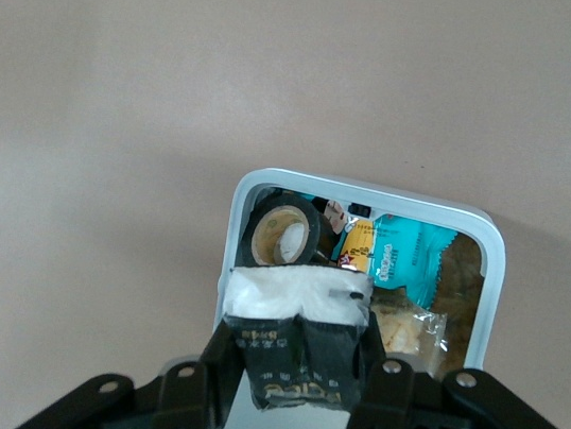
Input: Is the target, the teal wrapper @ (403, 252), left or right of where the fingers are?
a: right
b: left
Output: a: right
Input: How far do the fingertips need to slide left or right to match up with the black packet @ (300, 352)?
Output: Right by 0.2 cm.
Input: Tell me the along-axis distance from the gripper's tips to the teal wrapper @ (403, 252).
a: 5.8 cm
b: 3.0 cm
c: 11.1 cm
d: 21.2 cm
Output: a: 5.8 cm
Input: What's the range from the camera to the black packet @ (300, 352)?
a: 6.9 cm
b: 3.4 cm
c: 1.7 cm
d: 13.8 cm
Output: d: 13.8 cm
